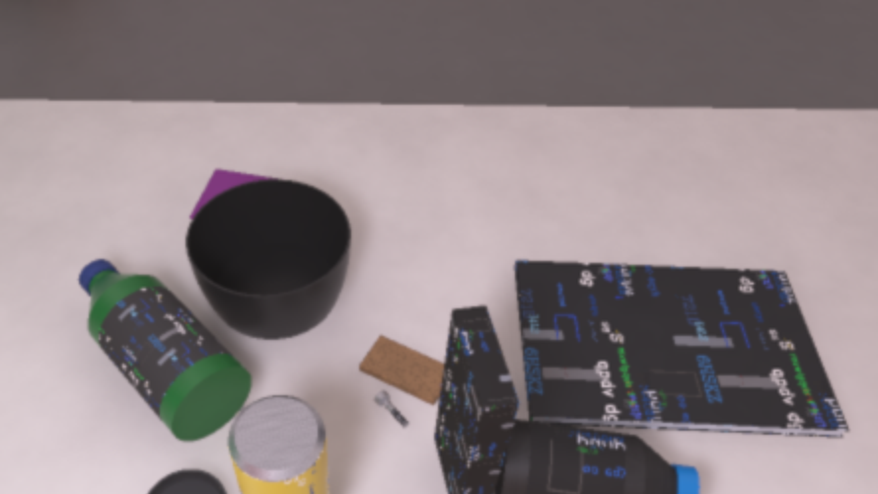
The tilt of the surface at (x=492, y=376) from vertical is 90 deg.
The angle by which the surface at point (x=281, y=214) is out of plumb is 10 deg.
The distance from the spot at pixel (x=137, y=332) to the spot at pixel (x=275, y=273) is 154 mm.
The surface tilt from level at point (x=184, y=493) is 1 deg.
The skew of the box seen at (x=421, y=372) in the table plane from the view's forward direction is 68 deg.
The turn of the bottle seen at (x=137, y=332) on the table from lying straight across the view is 44 deg.
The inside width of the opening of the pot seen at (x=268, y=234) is 126 mm.
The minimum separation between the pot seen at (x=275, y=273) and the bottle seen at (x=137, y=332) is 18 mm.
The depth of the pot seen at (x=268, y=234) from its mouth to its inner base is 65 mm.
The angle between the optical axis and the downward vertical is 44 deg.
